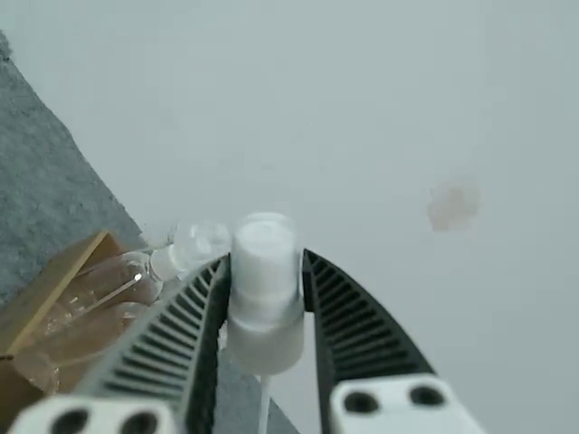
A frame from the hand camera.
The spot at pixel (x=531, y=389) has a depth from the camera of 644 mm.
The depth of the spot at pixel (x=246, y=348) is 132 mm.
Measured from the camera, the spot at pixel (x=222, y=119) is 475 mm away.
